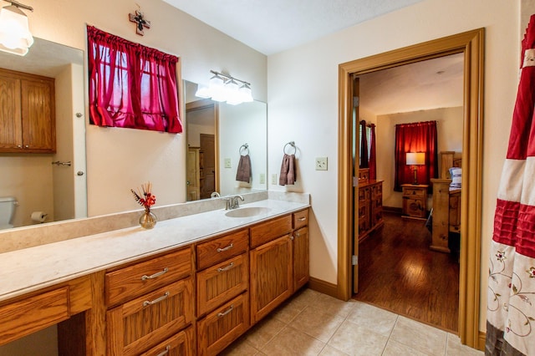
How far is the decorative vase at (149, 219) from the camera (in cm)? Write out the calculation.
Edge pixels: (148, 210), (148, 229)
Actual span ≈ 12.0 cm
Apparent span = 229 − 210 = 19 px
Focal length ≈ 250 px
Depth = focal length × actual span ÷ apparent span = 250 × 12.0 ÷ 19 = 157.9 cm
